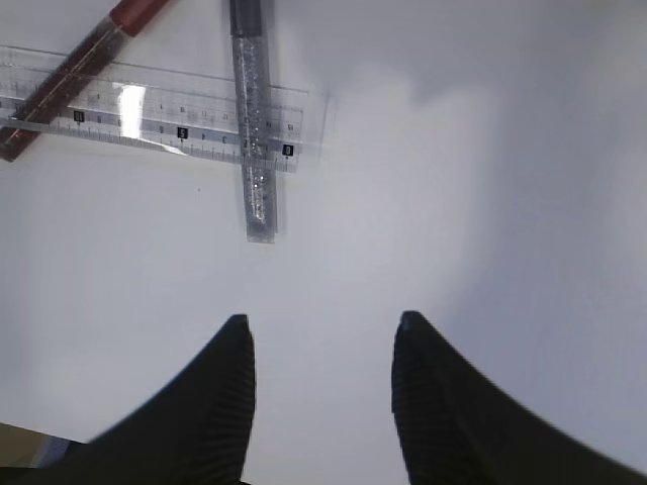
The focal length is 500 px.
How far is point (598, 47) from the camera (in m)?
0.209
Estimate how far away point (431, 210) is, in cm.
24.2
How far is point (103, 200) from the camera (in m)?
0.264
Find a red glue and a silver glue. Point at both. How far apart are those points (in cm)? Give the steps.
Red glue: pixel (71, 76), depth ≈ 23.1 cm
Silver glue: pixel (251, 121), depth ≈ 22.7 cm
Difference across the image ≈ 8.6 cm
Depth difference = 23.1 - 22.7 = 0.4 cm
Total distance = √(difference across the image² + depth difference²) = √(8.6² + 0.4²) = 8.6 cm
